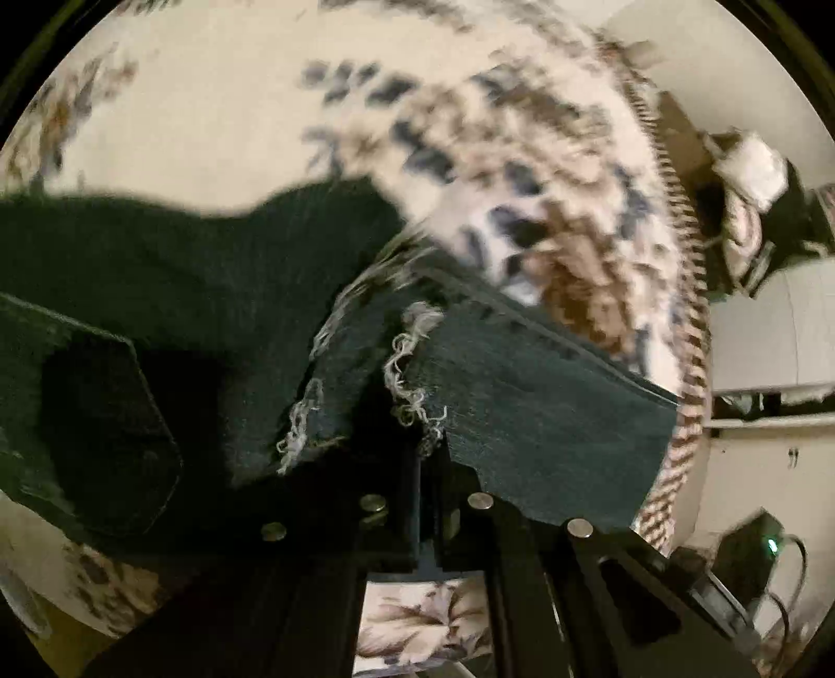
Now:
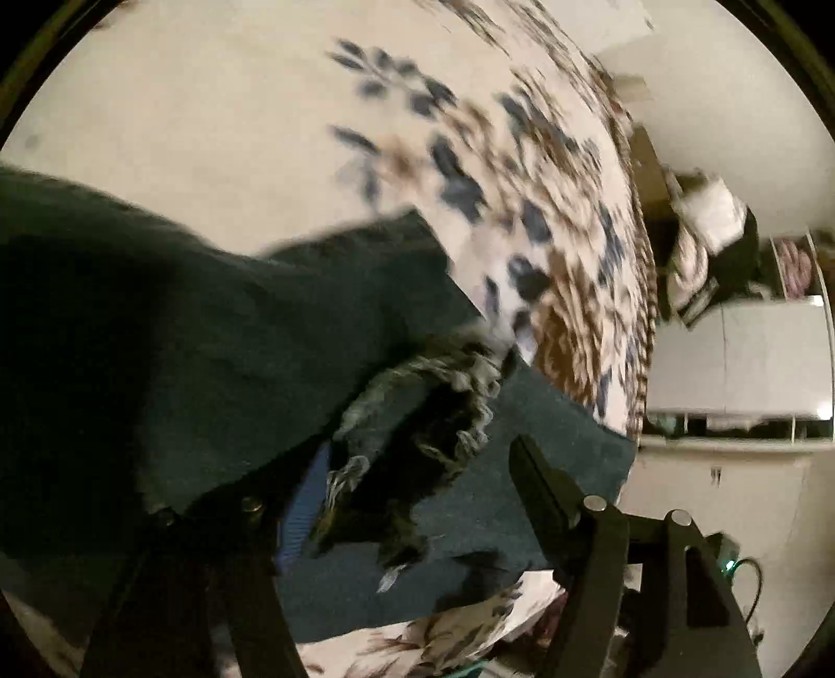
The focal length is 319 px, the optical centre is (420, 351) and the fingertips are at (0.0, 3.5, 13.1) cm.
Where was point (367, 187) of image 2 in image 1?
[331, 167]
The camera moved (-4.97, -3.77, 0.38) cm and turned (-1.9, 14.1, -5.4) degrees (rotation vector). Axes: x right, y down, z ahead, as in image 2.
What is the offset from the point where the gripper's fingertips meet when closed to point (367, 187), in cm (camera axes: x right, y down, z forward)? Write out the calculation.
In image 1: (331, 167)
Lens distortion: too large to triangulate
Depth by eye ≈ 12.7 cm
Right of the camera ≈ -2.4 cm
Down from the camera ≈ -7.3 cm
From the fingertips = (right, down, depth) - fingertips = (-2.4, -7.3, 12.7) - (0.0, 3.5, 13.1) = (-2.4, -10.8, -0.4) cm
If I closed now, would that point be between the fingertips? no
